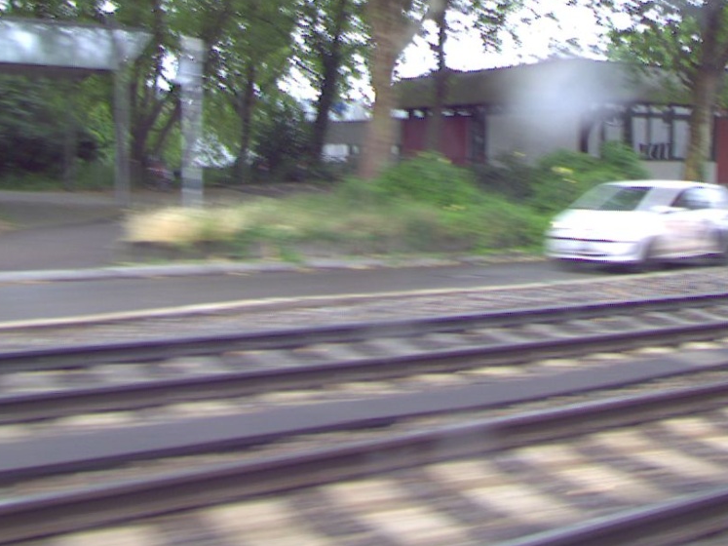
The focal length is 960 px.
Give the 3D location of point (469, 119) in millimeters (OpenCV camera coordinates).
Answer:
(4362, -6100, 39249)

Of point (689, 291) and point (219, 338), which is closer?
point (219, 338)

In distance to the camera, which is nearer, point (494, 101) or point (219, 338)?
point (219, 338)

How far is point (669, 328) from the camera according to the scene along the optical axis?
367 inches

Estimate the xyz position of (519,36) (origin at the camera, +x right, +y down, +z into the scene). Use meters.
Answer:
(6.06, -8.78, 36.44)

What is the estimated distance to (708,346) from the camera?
9182 millimetres

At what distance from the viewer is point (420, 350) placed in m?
8.92

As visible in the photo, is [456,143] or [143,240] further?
[456,143]

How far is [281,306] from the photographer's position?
987cm

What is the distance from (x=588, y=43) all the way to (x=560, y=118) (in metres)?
3.17

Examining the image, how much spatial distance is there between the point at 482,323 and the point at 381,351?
5.24 feet

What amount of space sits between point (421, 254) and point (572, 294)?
5.56 m

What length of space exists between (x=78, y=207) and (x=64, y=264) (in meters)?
7.59

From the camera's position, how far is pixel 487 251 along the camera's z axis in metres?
18.0

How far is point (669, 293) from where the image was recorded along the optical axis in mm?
11661

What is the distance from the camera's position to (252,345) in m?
8.44

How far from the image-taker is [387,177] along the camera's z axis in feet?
65.4

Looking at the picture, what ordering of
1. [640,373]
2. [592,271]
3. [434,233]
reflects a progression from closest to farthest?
[640,373]
[592,271]
[434,233]

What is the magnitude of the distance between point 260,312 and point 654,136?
111 feet

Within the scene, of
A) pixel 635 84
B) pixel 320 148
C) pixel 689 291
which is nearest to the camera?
pixel 689 291

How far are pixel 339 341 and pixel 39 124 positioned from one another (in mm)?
24976

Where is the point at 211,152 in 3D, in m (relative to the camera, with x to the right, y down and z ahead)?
(-8.92, -6.87, 56.41)

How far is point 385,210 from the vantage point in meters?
17.5
